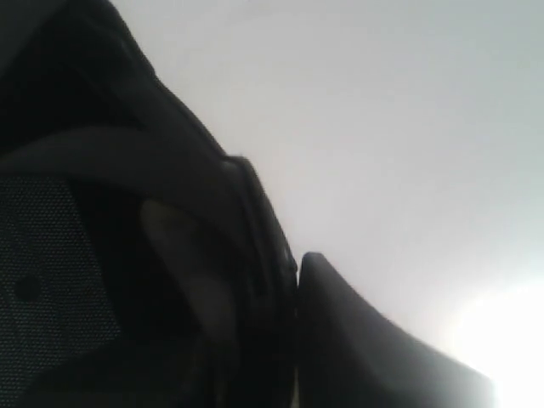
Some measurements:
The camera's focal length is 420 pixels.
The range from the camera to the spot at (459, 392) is 53 mm.
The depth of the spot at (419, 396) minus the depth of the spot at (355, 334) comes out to -21 mm.
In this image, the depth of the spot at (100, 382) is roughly 53 mm.
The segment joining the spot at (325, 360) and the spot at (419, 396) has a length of 15 mm.
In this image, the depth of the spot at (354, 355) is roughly 64 mm.
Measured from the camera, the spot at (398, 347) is 68 mm away.
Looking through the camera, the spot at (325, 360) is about 62 mm away.
